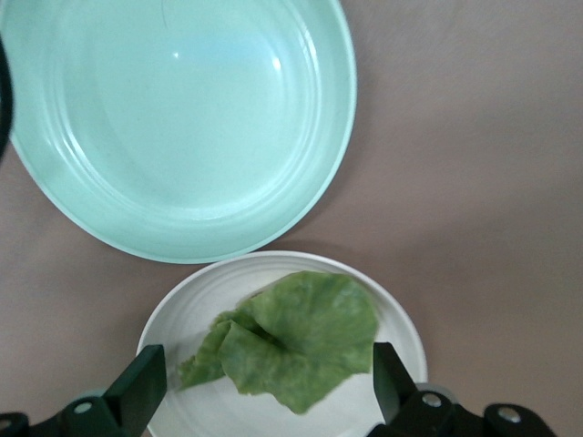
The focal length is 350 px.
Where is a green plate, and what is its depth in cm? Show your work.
Location: (174, 119)
Edges: (12, 132), (351, 132)
Size in pixels = 351 - 12 = 339 px
Actual size ≈ 19.3 cm
Depth = focal length × actual size / size in pixels = 350 × 19.3 / 339 = 19.9 cm
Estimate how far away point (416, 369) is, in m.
0.223
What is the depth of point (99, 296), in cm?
24.6
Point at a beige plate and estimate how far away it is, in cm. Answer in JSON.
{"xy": [392, 319], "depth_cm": 22.1}
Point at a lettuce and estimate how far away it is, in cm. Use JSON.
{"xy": [296, 340], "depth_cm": 22.7}
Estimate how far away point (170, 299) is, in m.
0.214
